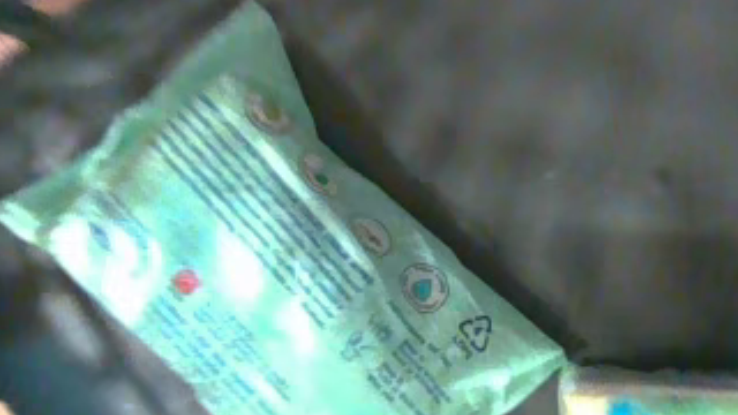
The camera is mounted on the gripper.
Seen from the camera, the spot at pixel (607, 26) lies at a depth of 19 cm.
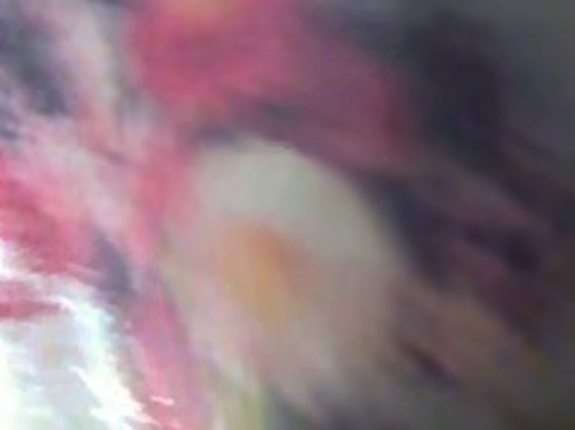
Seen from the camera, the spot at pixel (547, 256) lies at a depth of 6 cm.
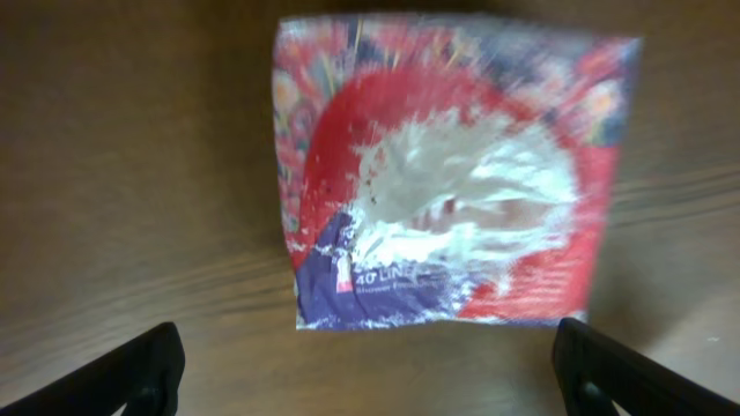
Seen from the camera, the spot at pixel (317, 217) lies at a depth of 13 cm.
